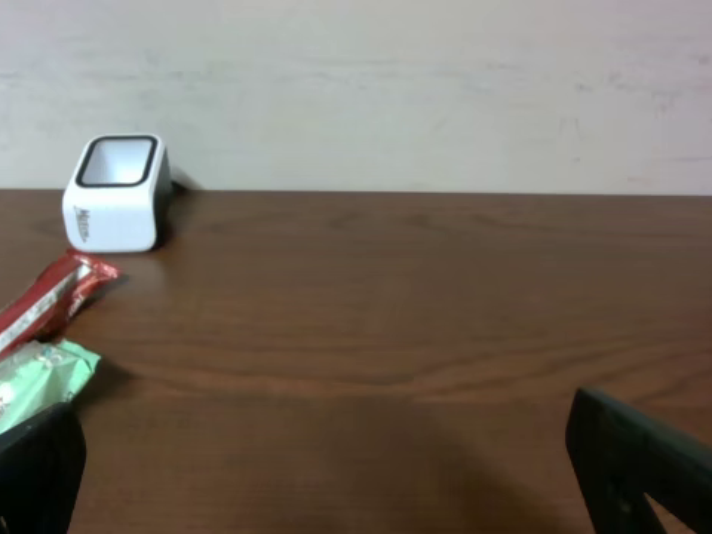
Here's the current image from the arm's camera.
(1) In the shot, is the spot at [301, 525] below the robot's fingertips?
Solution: Yes.
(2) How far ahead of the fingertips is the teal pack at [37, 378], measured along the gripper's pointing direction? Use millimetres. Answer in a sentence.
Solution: Looking down the gripper's axis, the fingertips are behind the teal pack at [37, 378] by 154 millimetres.
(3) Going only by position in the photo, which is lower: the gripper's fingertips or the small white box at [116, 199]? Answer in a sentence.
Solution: The gripper's fingertips are lower in the photo.
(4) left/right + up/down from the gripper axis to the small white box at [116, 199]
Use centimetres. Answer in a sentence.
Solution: The in-plane displacement from the gripper axis to the small white box at [116, 199] amounts to 19.0 centimetres to the left and 6.1 centimetres down.
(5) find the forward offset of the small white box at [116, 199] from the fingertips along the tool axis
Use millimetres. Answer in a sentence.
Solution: The approach-axis offset between the TCP and the small white box at [116, 199] is 365 millimetres.
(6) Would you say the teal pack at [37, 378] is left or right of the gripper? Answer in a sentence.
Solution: With the gripper as reference, the teal pack at [37, 378] sits to the left.
